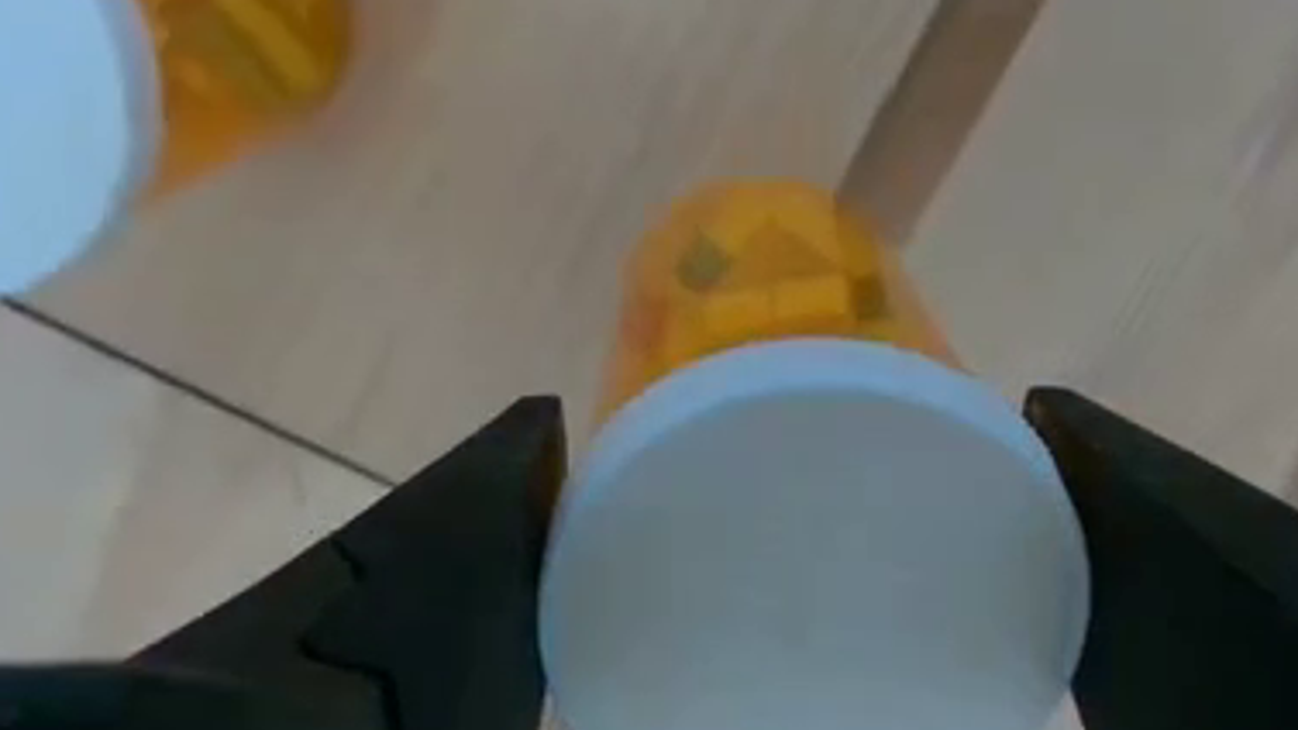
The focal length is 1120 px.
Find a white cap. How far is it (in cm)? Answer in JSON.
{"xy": [821, 583], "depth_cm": 8.6}
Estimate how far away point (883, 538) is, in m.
0.085
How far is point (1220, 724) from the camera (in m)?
0.072
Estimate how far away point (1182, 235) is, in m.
0.215
